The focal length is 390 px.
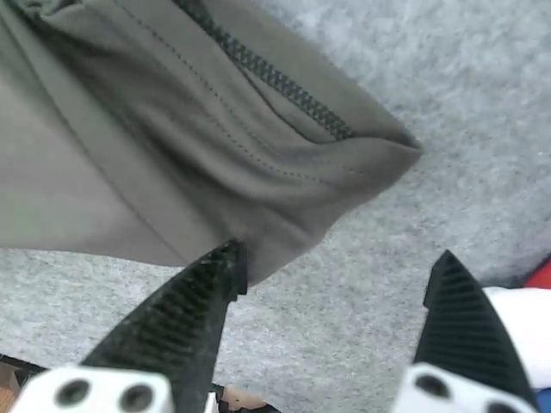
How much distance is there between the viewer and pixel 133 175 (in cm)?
14.4

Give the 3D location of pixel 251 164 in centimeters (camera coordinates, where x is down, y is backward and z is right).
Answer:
(-1.3, -13.7, -0.7)

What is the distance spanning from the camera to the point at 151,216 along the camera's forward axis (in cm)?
15.5

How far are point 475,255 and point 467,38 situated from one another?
8.9 cm

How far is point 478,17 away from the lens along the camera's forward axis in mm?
112

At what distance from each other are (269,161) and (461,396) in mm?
88

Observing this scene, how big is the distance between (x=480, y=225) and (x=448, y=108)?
2.11 inches

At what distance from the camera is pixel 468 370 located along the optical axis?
80 mm

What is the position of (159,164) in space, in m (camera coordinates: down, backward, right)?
(-0.014, -0.142, -0.040)

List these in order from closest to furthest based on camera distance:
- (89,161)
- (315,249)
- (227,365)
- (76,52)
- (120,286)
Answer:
(76,52) < (89,161) < (315,249) < (120,286) < (227,365)

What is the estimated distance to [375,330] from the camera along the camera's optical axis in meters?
0.199

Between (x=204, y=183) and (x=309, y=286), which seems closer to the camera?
(x=204, y=183)

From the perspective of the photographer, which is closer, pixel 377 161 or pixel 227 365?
pixel 377 161

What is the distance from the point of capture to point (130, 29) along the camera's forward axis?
11.5 cm

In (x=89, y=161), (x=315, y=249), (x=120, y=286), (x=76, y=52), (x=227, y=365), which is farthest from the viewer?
(x=227, y=365)

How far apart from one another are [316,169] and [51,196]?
4.13 inches

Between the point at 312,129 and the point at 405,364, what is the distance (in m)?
0.154

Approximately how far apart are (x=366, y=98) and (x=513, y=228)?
0.274 ft

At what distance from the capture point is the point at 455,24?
11.3 cm

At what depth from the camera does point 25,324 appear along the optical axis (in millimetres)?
219

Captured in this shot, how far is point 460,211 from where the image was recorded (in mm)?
151

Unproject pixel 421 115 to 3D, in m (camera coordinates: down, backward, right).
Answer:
(-0.029, -0.130, 0.050)
